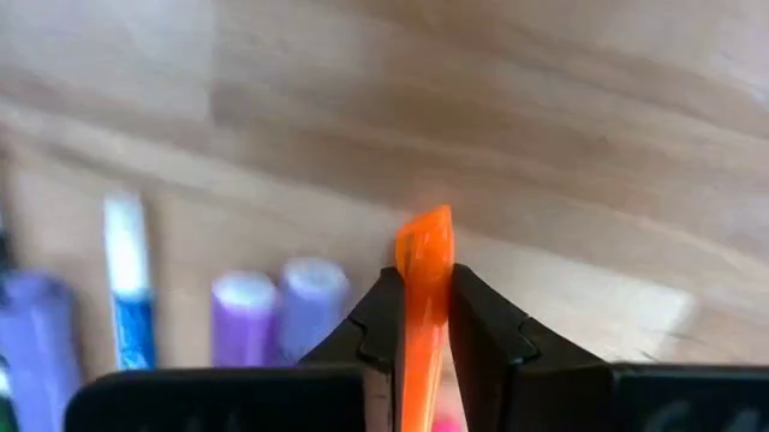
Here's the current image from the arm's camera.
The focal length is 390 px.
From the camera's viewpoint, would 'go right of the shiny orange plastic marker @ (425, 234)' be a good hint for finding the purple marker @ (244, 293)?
No.

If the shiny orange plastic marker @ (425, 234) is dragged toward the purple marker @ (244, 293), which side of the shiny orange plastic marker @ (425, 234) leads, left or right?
Left.

